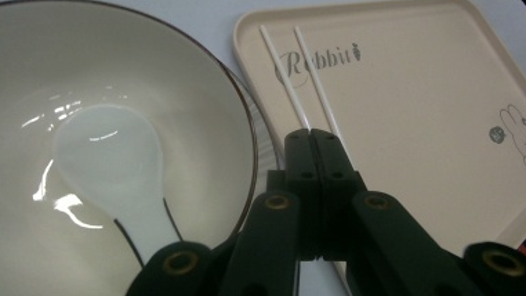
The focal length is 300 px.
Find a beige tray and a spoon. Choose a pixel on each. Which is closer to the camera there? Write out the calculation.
Beige tray: pixel (457, 145), depth ≈ 29.5 cm
Spoon: pixel (106, 147), depth ≈ 16.0 cm
Comparison: 16.0 < 29.5
Closer: spoon
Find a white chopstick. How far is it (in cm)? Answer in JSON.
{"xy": [272, 51], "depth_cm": 23.8}
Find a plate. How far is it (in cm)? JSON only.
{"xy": [82, 54], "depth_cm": 14.2}
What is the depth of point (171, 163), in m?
0.173
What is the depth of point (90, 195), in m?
0.149
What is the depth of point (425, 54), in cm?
33.3
